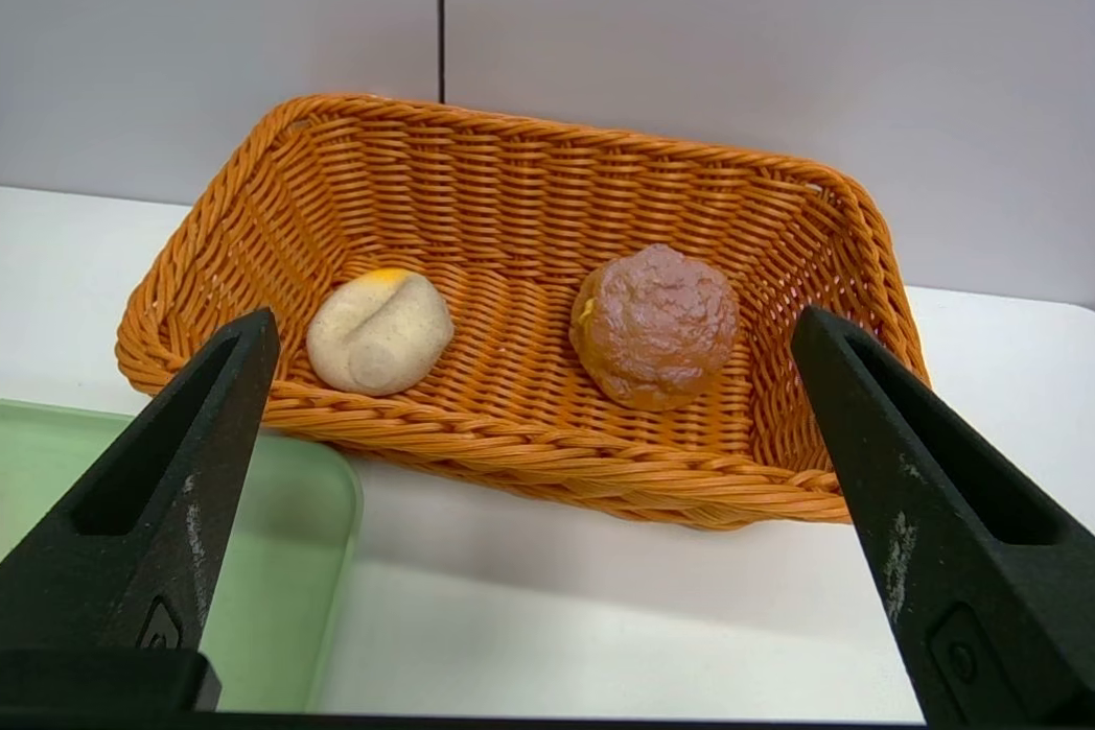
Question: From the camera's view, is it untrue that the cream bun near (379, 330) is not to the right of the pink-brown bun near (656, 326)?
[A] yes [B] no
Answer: [B] no

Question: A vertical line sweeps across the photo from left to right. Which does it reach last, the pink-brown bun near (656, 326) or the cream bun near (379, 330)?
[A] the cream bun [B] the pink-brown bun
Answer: [B] the pink-brown bun

